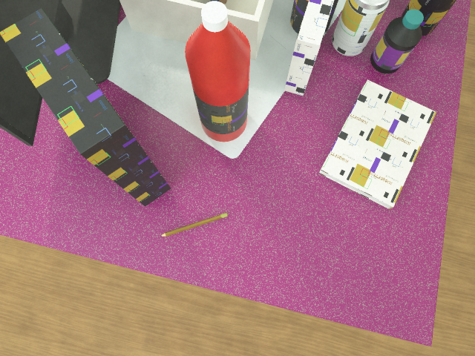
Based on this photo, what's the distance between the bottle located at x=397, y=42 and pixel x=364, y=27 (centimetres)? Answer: approx 6.3 cm
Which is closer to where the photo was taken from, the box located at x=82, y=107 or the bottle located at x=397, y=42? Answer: The box, by the look of it.
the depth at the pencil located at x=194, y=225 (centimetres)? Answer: 69.5 cm from the camera.
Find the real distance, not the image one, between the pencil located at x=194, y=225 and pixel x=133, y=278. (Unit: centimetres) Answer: approx 75.6 cm
